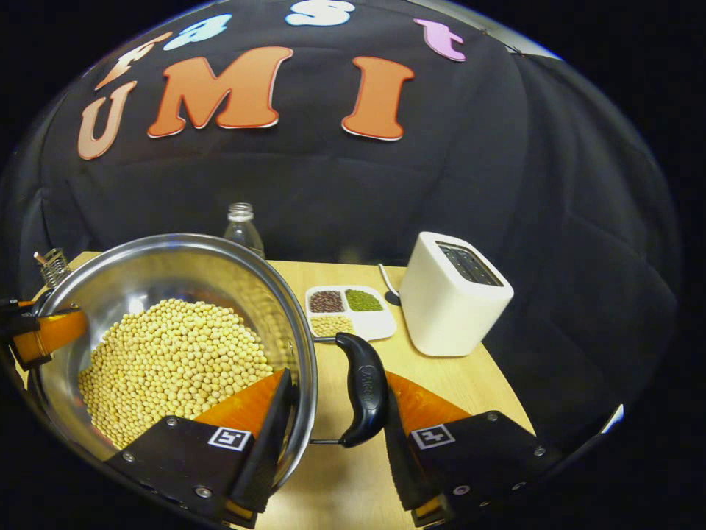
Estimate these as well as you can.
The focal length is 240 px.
Find the depth of pixel (126, 313).
A. 151 millimetres
B. 34 millimetres
C. 317 millimetres
D. 72 millimetres
Answer: A.
Relative to the camera, is pixel (124, 198) nearer than pixel (137, 288)?
A. No
B. Yes
Answer: A.
Tell me the distance from the camera to pixel (172, 260).
A. 45 millimetres
B. 88 millimetres
C. 171 millimetres
D. 330 millimetres
Answer: C.
Give an estimate of the distance between pixel (137, 288) and pixel (126, 313).
A. 21 millimetres
B. 31 millimetres
C. 68 millimetres
D. 46 millimetres
Answer: B.
depth of pixel (134, 255)
A. 741 millimetres
B. 260 millimetres
C. 154 millimetres
D. 439 millimetres
Answer: C.
Estimate how far from the lens pixel (205, 351) is.
A. 291 millimetres
B. 149 millimetres
Answer: B.
How far off is pixel (142, 308) from whoever took this picture?
A. 114 millimetres
B. 162 millimetres
Answer: B.
